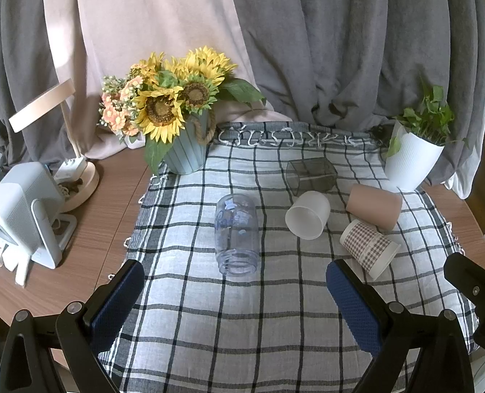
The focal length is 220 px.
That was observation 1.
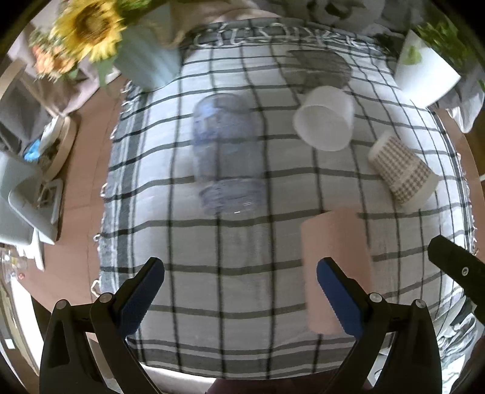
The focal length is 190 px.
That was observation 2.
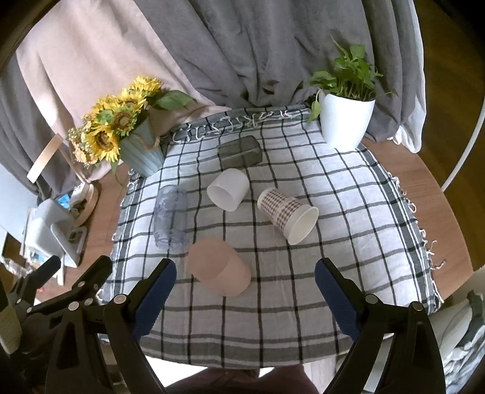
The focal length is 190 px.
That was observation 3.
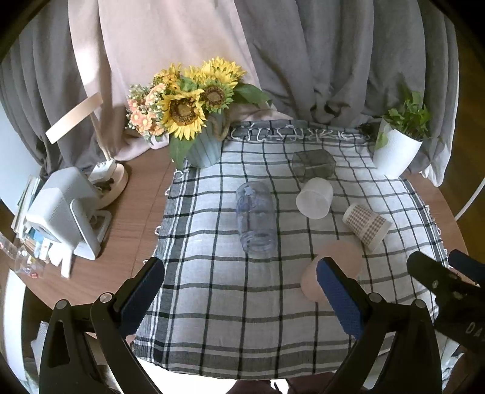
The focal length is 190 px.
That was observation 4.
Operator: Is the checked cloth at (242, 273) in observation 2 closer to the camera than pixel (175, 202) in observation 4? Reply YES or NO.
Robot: YES
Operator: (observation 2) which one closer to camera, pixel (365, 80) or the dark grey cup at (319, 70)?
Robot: dark grey cup at (319, 70)
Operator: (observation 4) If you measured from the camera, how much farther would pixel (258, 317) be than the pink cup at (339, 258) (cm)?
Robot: 5.3
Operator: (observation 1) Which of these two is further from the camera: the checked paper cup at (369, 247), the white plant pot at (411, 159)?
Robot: white plant pot
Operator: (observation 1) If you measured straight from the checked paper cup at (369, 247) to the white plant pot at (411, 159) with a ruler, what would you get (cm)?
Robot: 26.3
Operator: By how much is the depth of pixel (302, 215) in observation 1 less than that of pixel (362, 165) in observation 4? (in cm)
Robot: 10.1
